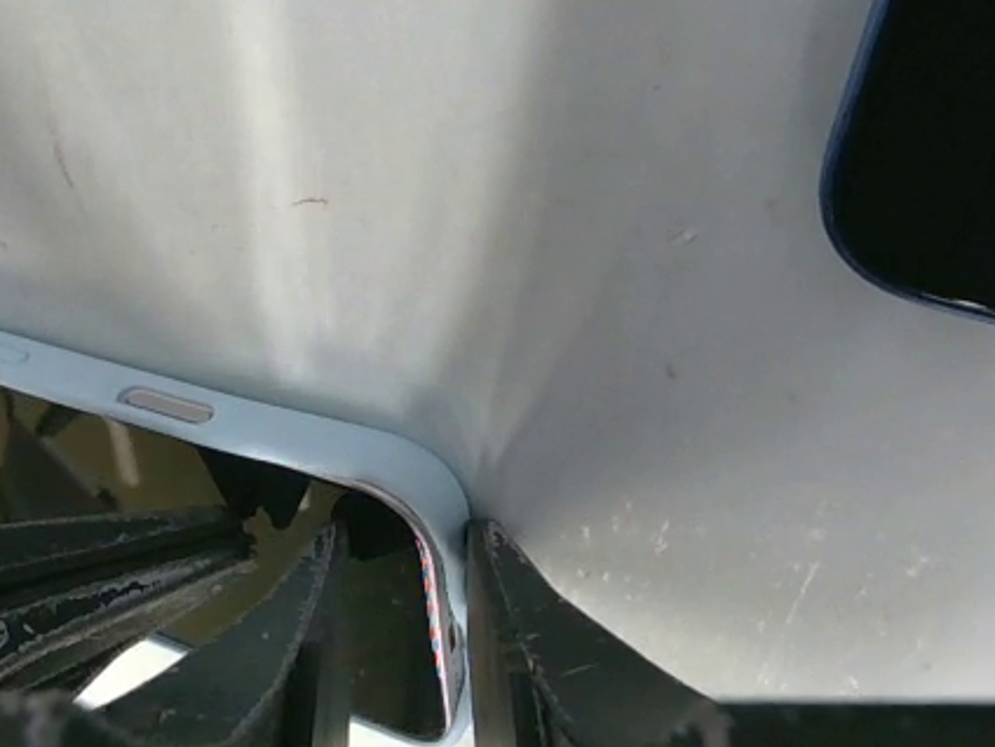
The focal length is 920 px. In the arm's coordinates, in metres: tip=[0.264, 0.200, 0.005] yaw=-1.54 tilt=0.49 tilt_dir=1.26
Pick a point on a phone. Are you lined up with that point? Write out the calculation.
Phone: at (69, 433)
Spot straight below the gripper: (413, 532)
Offset right in the image: about -0.067 m
Offset up in the image: about 0.001 m
Image right, in the arm's axes = (cos(yaw), sin(yaw)) = (cos(-1.54), sin(-1.54)) = (0.031, -1.000)
Image up, in the arm's axes = (-sin(yaw), cos(yaw)) = (1.000, 0.031)
Move = offset right * image right + offset up * image up = -0.067 * (0.031, -1.000) + 0.001 * (1.000, 0.031) = (-0.001, 0.067) m
Goal = tip + move = (0.264, 0.200) + (-0.001, 0.067) = (0.263, 0.267) m
Distance to move = sqrt((-0.001)^2 + 0.067^2) = 0.067 m
Lined up (within 0.02 m)? 0.067 >= 0.02, so no
